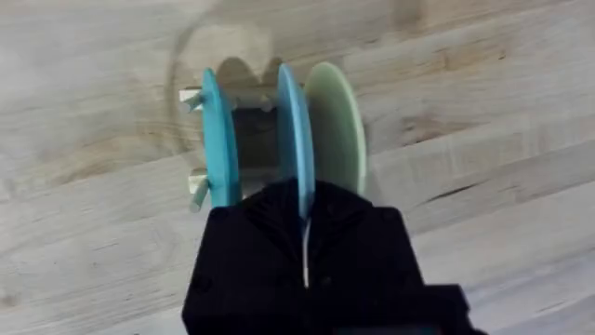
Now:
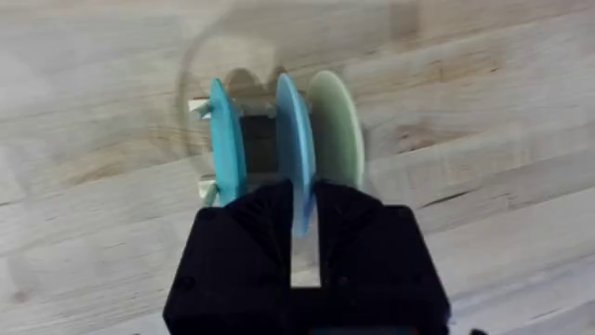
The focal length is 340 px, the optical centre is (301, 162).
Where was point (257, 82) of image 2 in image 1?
[251, 73]
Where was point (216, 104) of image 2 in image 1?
[208, 96]
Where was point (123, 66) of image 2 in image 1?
[110, 57]
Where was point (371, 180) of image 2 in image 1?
[374, 174]
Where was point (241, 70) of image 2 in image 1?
[234, 59]
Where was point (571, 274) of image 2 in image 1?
[578, 267]
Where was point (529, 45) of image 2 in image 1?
[539, 30]
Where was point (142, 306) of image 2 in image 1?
[138, 307]
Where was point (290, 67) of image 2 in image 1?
[288, 57]
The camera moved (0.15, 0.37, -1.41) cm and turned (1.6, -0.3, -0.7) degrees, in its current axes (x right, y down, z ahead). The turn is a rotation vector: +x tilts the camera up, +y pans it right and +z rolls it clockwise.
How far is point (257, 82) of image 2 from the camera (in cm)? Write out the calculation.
Match in image 1: (251, 73)
Lens distortion: small
Without the rotation = (251, 73) rotated by (-1.6, 0.3, 0.7) degrees = (254, 83)
Disparity in x = 254 - 257 = -3 px, too small to triangulate
Depth ≈ 29.3 cm
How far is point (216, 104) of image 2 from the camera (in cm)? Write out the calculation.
Match in image 1: (208, 96)
Lens distortion: small
Without the rotation = (208, 96) rotated by (-1.6, 0.3, 0.7) degrees = (211, 105)
Disparity in x = 211 - 216 = -5 px, too small to triangulate
Depth ≈ 22.5 cm
